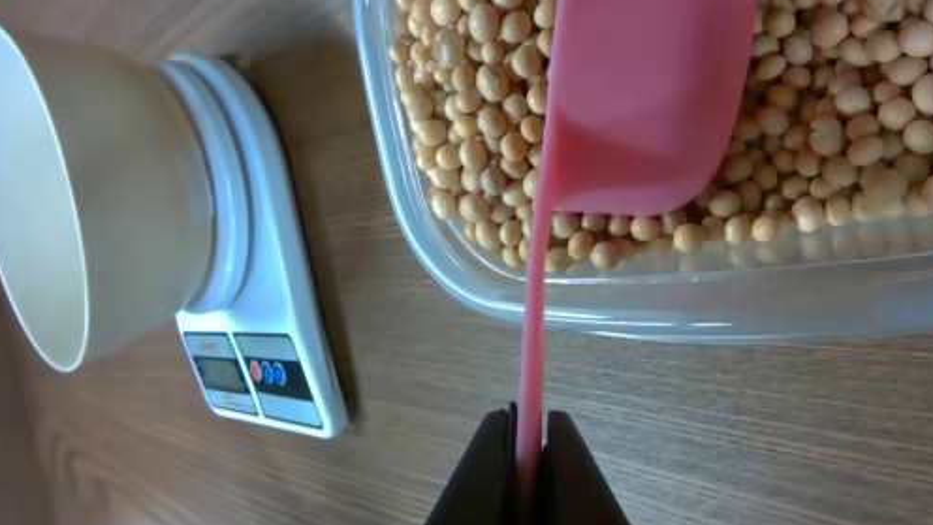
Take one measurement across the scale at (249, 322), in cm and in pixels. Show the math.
Actual size ≈ 21.5 cm
Edges: (185, 55), (276, 428)
Size in the image = √((276 − 185)² + (428 − 55)²) = 384 px
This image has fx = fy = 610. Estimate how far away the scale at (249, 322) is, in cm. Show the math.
Distance = focal length × actual size ÷ size in the image = 610 × 21.5 ÷ 384 = 34.2 cm
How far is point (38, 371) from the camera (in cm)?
78.6
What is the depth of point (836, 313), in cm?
10.0
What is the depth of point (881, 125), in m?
0.118
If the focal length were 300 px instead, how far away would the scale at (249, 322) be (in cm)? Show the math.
Distance = focal length × actual size ÷ size in the image = 300 × 21.5 ÷ 384 = 16.8 cm
